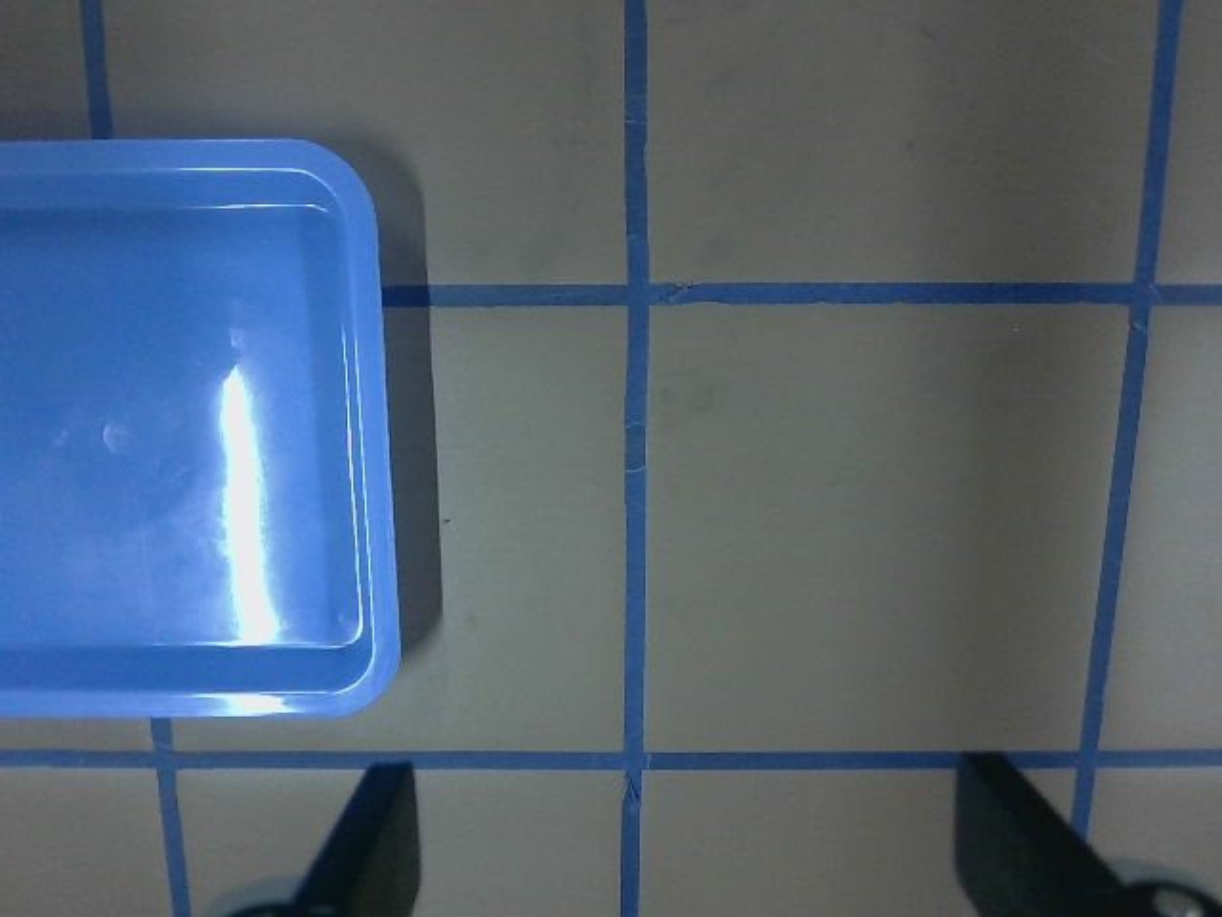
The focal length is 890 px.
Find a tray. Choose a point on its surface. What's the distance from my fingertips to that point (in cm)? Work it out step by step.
Where the fingertips would meet: pixel (680, 778), depth ≈ 16.0 cm
Tray: pixel (170, 421), depth ≈ 42.9 cm
Ahead = object depth − fingertip depth = 42.9 − 16.0 = 26.9 cm
Right of the fingertips ≈ -22.7 cm
Down from the fingertips ≈ -7.6 cm
Distance = √(ahead² + right² + down²) = √(26.9² + (-22.7)² + (-7.6)²) = 36.0 cm
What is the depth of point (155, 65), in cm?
39.8
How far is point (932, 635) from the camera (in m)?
0.453
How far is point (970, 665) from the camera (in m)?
0.457
